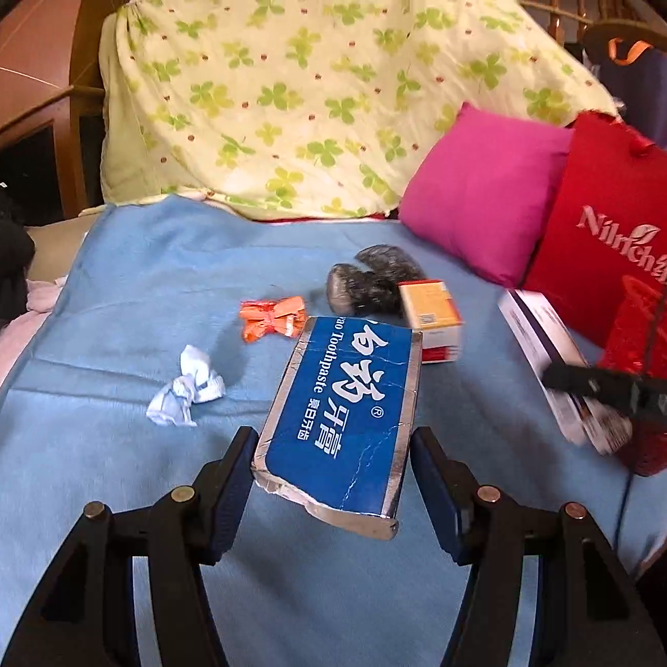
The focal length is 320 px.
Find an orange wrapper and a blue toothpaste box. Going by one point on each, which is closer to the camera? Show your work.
Orange wrapper: at (274, 318), depth: about 32.2 cm
Blue toothpaste box: at (343, 416), depth: about 11.4 cm
Depths: 11.4 < 32.2
Closer: blue toothpaste box
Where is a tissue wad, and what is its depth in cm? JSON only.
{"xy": [187, 388], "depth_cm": 24.5}
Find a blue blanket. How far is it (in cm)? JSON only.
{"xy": [138, 288], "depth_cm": 40.2}
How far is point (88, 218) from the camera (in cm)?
54.0
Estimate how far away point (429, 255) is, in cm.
54.1
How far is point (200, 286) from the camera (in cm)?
40.8
